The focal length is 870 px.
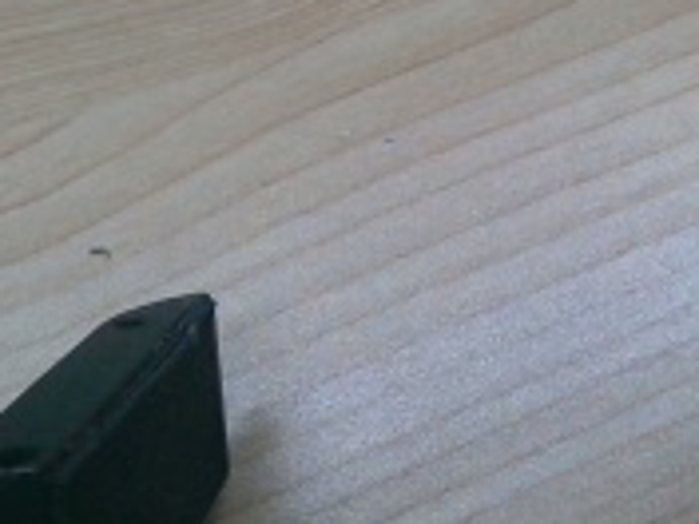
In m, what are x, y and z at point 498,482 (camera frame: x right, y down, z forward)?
(0.019, 0.027, 0.104)

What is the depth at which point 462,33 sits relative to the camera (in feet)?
0.463

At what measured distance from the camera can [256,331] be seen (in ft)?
0.388

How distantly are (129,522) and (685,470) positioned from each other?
0.067m

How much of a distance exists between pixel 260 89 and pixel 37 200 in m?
0.037

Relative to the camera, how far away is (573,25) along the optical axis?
14.0 centimetres

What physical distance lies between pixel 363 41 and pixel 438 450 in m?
0.069

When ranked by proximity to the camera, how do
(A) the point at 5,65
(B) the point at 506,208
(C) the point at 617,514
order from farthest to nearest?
(A) the point at 5,65 > (B) the point at 506,208 > (C) the point at 617,514

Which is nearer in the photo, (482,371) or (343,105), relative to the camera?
(482,371)

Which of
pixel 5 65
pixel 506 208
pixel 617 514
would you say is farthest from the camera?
pixel 5 65

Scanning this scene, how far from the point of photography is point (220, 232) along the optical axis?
0.416 ft

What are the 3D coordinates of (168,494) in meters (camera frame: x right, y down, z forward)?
(-0.016, 0.021, 0.080)

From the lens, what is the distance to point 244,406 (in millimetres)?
113

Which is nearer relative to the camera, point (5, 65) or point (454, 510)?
point (454, 510)

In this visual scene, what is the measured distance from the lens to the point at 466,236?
0.122m

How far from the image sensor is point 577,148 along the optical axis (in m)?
0.127

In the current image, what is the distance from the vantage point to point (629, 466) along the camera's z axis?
0.103 m

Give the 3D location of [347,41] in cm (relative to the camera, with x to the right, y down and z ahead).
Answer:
(0.0, -3.6, 14.2)

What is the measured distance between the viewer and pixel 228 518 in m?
0.106

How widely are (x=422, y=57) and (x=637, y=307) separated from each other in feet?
0.177

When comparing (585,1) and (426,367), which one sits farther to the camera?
(585,1)

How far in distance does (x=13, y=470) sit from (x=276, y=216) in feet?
0.225

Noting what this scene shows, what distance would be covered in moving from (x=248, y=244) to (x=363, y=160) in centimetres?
2.1
